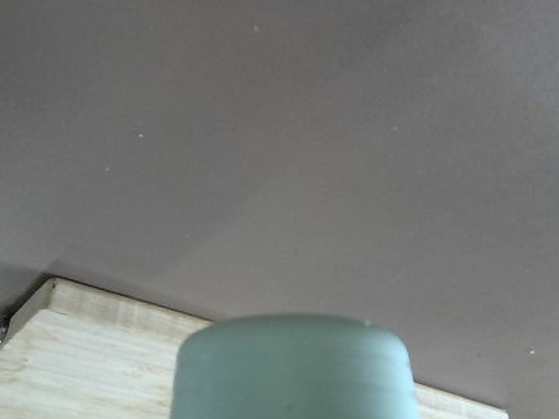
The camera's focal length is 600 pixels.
1. farther from camera: the point at 257,206 or the point at 122,55?
The point at 257,206
2. farther from camera: the point at 252,92 or the point at 67,320?
The point at 67,320
3. farther from camera: the point at 554,346 or the point at 88,320?
The point at 554,346
4. Find the distance between the point at 448,122 and the camera. I need it in mm.
189 mm
